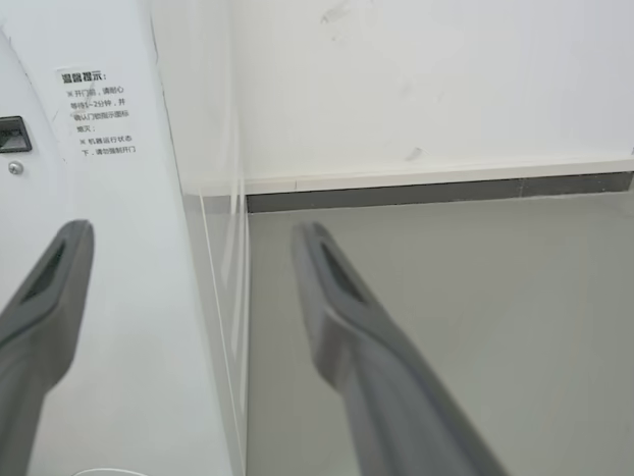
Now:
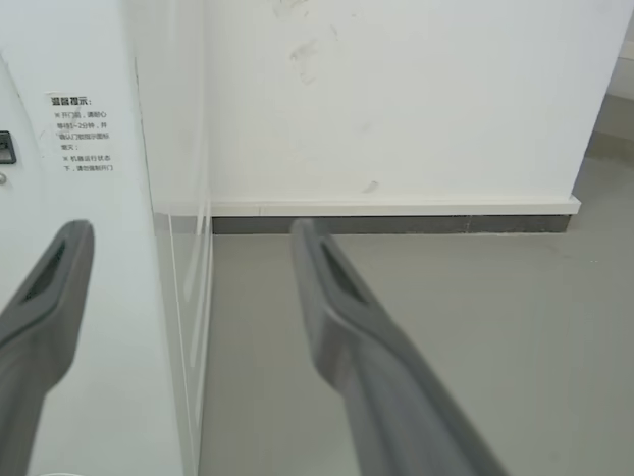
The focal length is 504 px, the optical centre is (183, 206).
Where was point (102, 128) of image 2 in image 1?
[120, 105]
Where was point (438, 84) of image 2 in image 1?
[484, 38]
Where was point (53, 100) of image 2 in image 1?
[64, 77]
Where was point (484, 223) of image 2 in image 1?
[539, 186]
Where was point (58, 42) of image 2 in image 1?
[64, 10]
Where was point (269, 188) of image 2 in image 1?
[305, 161]
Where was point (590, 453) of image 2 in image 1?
out of view
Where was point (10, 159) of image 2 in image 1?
[25, 146]
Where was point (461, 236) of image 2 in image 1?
[513, 201]
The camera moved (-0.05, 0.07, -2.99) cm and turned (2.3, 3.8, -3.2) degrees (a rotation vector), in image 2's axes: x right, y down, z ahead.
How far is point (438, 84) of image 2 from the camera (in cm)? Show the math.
In image 1: (484, 38)
Lens distortion: small
Without the rotation = (484, 38) rotated by (-2.3, -3.8, 3.2) degrees = (445, 81)
Parallax in x = 445 - 438 = 7 px, too small to triangulate
Depth ≈ 83.0 cm
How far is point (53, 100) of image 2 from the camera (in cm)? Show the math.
In image 1: (64, 77)
Lens distortion: small
Without the rotation = (64, 77) rotated by (-2.3, -3.8, 3.2) degrees = (36, 89)
Parallax in x = 36 - 53 = -17 px
Pixels from centre = 36 - 183 = -147 px
Depth = (focal length × move right - pixels from centre × move ahead) / parallax = (504 × (-0.05) - (-147) × (-2.99)) / (-17) = (-25.2 - 439.53) / (-17) = -464.73 / (-17) = 27.3 cm
